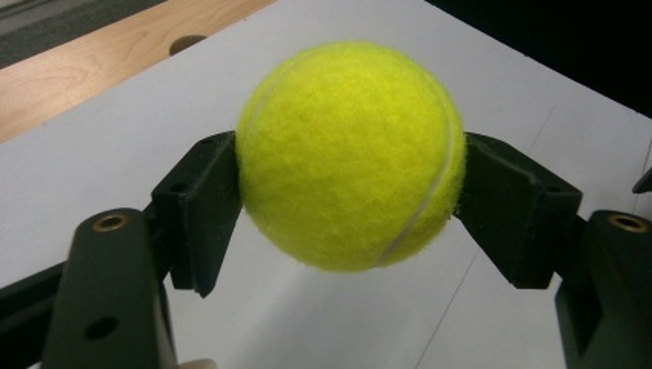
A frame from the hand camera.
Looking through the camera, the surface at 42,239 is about 20 centimetres away.
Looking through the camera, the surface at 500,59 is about 37 centimetres away.
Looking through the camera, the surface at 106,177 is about 23 centimetres away.
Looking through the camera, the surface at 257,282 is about 20 centimetres away.
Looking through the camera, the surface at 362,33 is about 36 centimetres away.
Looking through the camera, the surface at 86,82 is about 30 centimetres away.
